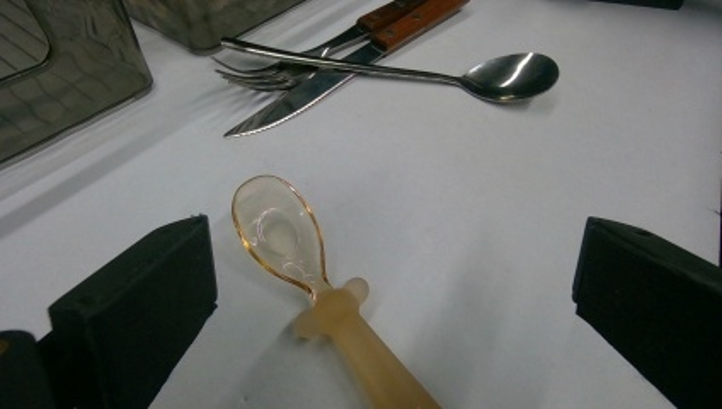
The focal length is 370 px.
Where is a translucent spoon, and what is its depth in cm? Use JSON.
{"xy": [275, 218], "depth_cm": 14.6}
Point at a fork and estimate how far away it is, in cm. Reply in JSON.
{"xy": [375, 21], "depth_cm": 22.7}
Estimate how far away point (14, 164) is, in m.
0.149
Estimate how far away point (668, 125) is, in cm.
21.1
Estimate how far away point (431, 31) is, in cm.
24.6
